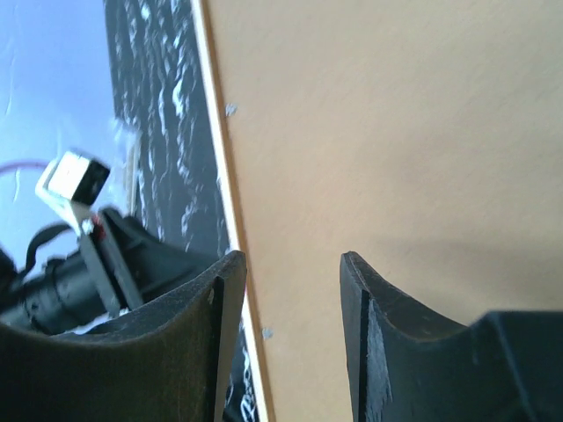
> Range to pixel 121,258?
A) 8.8 inches B) 4.3 inches C) 12.4 inches D) 6.2 inches
C
> How much extra distance from the camera does pixel 303,140 have compared with pixel 505,308?
A) 3.9 inches B) 11.5 inches C) 6.7 inches
A
> Distance of pixel 406,127 from the lens?
A) 8.0 inches B) 12.5 inches C) 5.1 inches
A
